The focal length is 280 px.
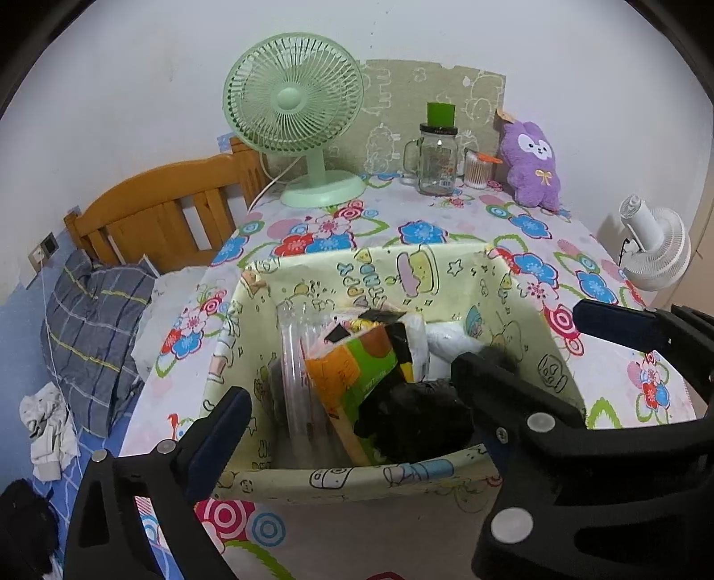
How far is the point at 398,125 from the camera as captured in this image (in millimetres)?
509

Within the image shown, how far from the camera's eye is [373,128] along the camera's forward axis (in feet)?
1.702

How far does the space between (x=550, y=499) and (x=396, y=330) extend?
0.138 metres

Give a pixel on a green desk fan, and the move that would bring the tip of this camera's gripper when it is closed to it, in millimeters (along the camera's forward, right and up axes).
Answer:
[292, 98], offset (161, -94, 335)

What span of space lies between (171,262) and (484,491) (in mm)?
988

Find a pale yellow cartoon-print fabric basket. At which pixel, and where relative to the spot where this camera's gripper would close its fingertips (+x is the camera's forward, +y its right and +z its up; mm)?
(357, 478), offset (-37, -1, -30)

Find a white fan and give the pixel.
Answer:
[656, 254]

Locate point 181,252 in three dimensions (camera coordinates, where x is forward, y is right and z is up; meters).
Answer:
(0.736, -0.574, 0.190)

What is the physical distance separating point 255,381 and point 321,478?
9.4 centimetres

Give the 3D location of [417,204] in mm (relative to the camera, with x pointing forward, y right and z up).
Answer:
(467, 105, 196)

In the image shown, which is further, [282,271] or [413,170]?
[413,170]

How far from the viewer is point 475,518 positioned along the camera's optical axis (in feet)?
0.472

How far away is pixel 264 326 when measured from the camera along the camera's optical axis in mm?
196

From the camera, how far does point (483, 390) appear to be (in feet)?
0.266

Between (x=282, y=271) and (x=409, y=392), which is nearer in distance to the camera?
(x=409, y=392)

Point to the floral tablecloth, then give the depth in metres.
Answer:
(402, 527), 0.147 metres

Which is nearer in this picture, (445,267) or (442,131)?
(445,267)

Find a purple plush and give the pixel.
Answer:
(533,165)

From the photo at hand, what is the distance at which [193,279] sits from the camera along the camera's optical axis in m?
0.478

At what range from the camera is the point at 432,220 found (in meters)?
0.423

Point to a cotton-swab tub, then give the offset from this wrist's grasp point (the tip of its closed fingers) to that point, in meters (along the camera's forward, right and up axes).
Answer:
(478, 169), offset (0.364, 0.254, 0.340)

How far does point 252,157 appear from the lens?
52.8 centimetres

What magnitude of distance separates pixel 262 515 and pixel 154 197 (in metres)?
0.830
